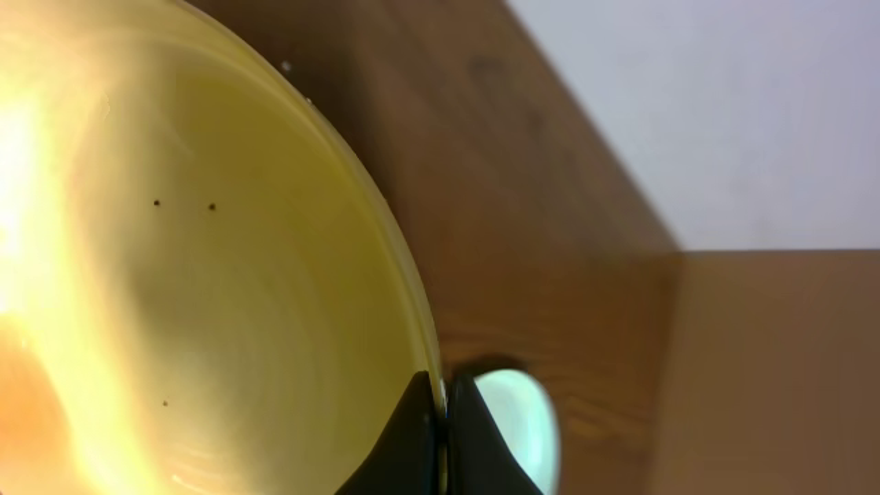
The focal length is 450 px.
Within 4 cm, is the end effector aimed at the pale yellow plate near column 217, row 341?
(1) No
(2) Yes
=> (1) No
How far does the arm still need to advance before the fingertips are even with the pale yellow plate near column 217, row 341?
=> 2.2 cm.
